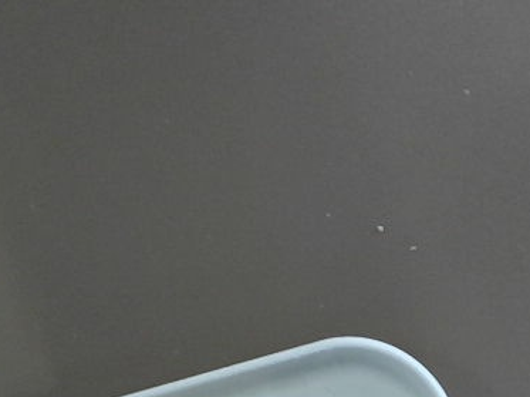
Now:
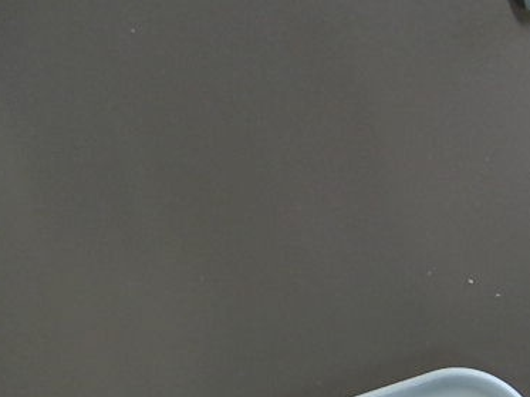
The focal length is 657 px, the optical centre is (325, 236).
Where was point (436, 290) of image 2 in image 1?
[336, 237]
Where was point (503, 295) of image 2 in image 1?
[420, 247]
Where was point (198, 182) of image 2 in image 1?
[40, 80]
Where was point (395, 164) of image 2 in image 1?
[296, 72]
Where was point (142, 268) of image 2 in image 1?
out of view
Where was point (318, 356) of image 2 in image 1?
[179, 316]
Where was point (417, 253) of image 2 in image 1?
[315, 188]
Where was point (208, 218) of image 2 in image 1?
[49, 128]
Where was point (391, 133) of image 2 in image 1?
[293, 31]
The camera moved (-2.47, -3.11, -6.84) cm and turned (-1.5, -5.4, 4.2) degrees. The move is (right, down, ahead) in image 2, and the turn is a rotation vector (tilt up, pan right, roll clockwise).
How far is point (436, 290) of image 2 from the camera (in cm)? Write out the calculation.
Match in image 1: (336, 237)
Lens distortion: small
Corrected for the turn = (336, 237) rotated by (1.5, 5.4, -4.2) degrees = (398, 217)
Shift in y = 217 - 290 = -73 px
Pixels from centre = 217 - 236 = -19 px
Depth = (focal length * move down - pixels from centre * move ahead) / shift = (657 * (-3.11) - (-19) * (-6.84)) / (-73) = (-2043.27 - 129.96) / (-73) = -2173.23 / (-73) = 29.8 cm
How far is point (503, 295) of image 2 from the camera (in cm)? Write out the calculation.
Match in image 1: (420, 247)
Lens distortion: small
Corrected for the turn = (420, 247) rotated by (1.5, 5.4, -4.2) degrees = (484, 220)
Shift in y = 220 - 295 = -75 px
Pixels from centre = 220 - 236 = -16 px
Depth = (focal length * move down - pixels from centre * move ahead) / shift = (657 * (-3.11) - (-16) * (-6.84)) / (-75) = (-2043.27 - 109.44) / (-75) = -2152.71 / (-75) = 28.7 cm
